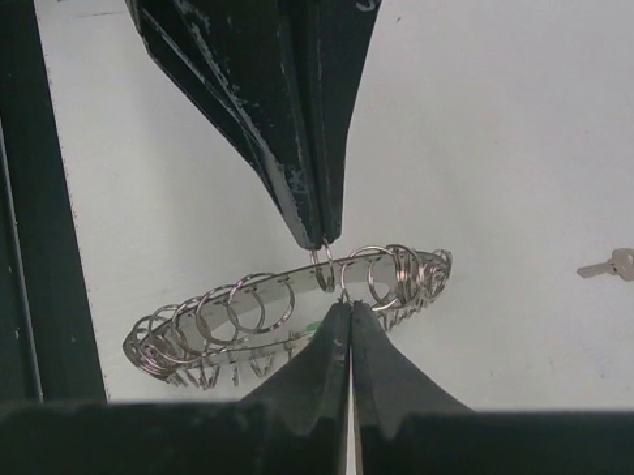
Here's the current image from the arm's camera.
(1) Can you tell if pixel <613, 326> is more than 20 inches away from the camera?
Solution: No.
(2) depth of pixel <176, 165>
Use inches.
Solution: 13.9 inches.
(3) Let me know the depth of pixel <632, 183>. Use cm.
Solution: 38.7 centimetres.
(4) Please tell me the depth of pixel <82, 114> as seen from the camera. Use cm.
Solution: 36.1 centimetres.
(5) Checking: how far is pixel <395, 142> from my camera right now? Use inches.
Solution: 14.9 inches.
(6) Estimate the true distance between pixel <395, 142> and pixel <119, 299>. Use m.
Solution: 0.217 metres.
